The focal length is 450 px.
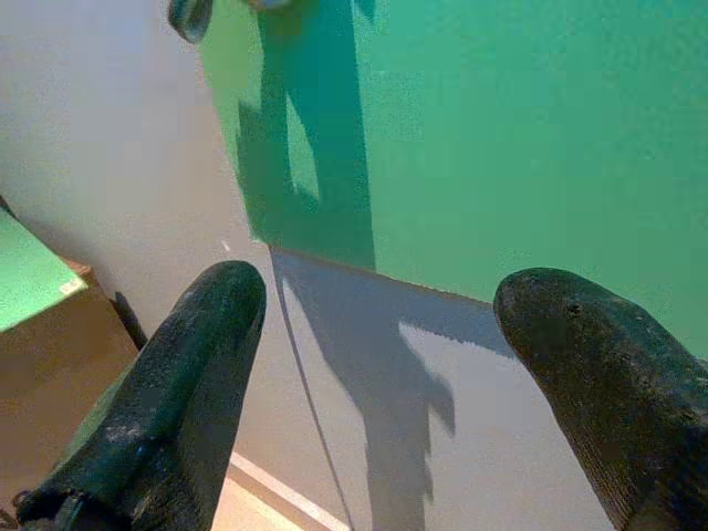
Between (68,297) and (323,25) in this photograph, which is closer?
(323,25)

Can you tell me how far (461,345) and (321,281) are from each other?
12.1 cm

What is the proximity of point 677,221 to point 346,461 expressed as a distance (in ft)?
1.519

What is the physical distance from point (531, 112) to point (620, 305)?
5.18 inches

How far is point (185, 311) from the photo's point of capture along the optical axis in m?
0.077

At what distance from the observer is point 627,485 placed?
0.215 feet

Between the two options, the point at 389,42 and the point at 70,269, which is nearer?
the point at 389,42

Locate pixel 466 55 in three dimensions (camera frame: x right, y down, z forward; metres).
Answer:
(0.047, -0.085, 0.188)

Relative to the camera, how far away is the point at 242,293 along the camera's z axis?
8.7cm

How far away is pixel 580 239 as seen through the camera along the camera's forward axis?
19.9cm

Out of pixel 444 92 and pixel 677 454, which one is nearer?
pixel 677 454

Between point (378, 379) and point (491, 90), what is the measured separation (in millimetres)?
273

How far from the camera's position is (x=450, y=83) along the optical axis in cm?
19.9

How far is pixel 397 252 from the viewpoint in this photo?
27.3cm

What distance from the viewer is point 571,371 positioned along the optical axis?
77mm

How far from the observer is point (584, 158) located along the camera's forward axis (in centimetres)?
18.1

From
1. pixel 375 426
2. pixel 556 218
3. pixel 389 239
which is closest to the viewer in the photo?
pixel 556 218

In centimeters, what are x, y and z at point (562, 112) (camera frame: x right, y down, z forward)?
(8.2, -5.8, 17.7)

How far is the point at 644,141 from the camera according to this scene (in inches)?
6.54

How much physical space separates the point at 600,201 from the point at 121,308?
2.488 ft

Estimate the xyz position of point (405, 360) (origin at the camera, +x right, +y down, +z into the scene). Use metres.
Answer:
(0.040, 0.080, 0.352)

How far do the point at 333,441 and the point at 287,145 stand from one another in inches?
14.77

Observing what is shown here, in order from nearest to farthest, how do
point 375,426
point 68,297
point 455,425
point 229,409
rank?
point 229,409
point 455,425
point 375,426
point 68,297
